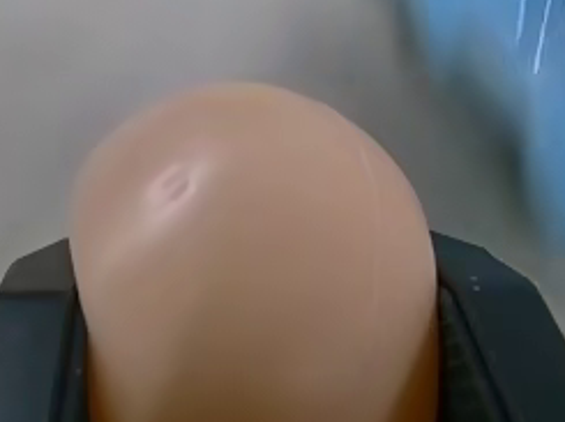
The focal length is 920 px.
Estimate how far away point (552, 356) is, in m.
0.069
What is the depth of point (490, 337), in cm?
7.1
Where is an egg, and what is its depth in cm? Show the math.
Pixel: (250, 243)
Edge pixels: (88, 335), (434, 297)
Span in the image = sqrt((434 - 88)^2 + (335 - 297)^2) = 348 px
Actual span: about 2.9 cm
Distance from the camera = focal length * actual span / span in the image = 920 * 2.9 / 348 = 7.7 cm
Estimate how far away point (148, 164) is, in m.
0.078
